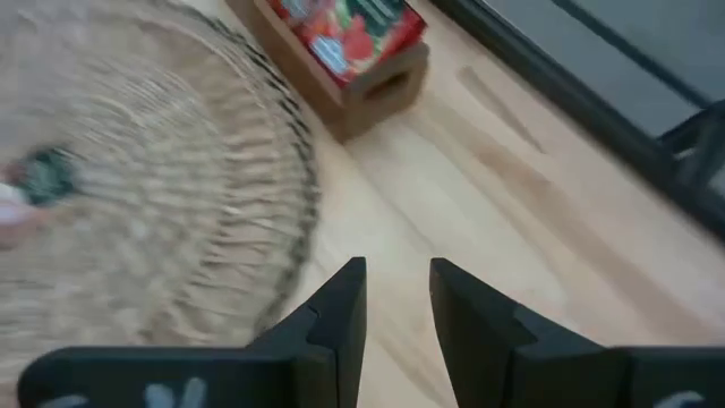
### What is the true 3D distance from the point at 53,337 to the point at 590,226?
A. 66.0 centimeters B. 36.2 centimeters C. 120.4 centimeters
B

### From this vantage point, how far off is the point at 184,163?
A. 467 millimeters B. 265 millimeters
B

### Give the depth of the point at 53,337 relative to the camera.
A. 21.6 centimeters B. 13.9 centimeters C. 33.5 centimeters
A

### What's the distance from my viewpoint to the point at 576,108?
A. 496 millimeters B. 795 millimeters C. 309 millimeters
C

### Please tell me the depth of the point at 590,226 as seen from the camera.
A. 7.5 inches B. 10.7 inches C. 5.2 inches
B

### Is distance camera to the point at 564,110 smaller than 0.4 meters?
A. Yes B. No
A

